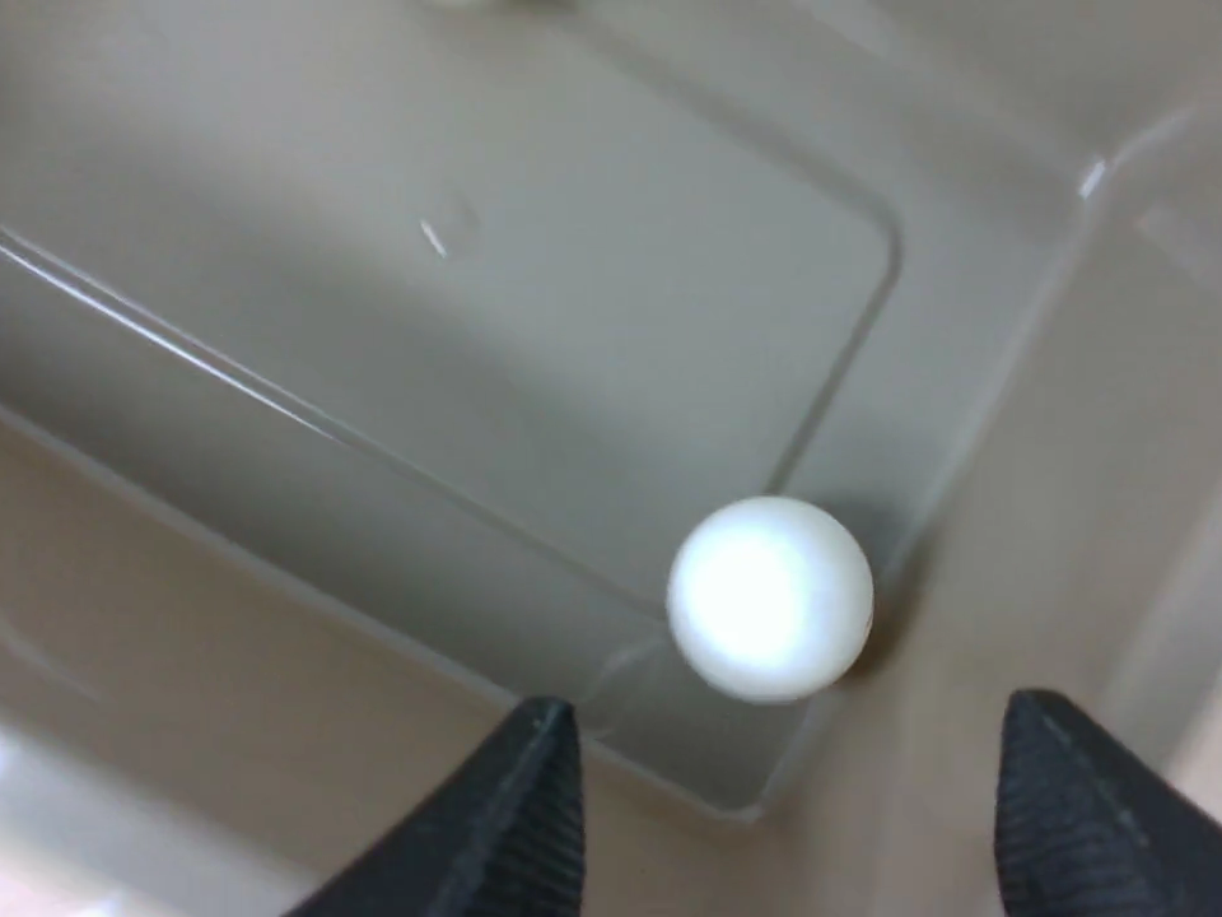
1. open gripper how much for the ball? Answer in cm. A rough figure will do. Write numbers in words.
Four centimetres.
